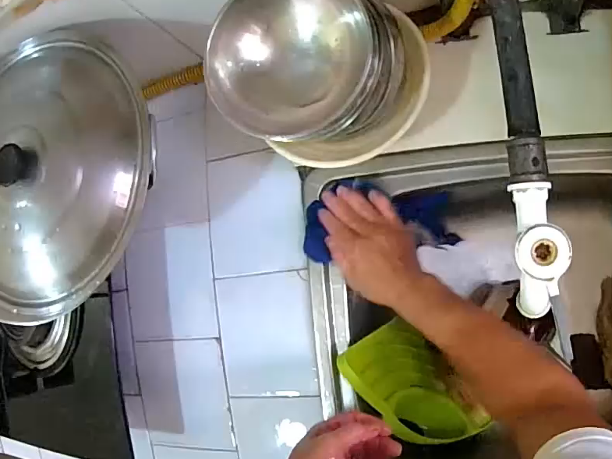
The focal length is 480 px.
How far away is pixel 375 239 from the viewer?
505 millimetres

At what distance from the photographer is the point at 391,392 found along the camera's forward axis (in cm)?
51.0

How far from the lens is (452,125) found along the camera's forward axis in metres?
0.52

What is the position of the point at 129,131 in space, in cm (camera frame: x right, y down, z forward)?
(-17.6, -9.7, 44.5)

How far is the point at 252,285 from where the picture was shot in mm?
586

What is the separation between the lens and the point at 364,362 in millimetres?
515

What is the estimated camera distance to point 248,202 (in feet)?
1.97

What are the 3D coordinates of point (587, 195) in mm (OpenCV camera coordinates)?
(377, -52, 568)

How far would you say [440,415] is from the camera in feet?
1.77

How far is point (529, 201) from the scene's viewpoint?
276mm

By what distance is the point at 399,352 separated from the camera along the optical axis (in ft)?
1.86
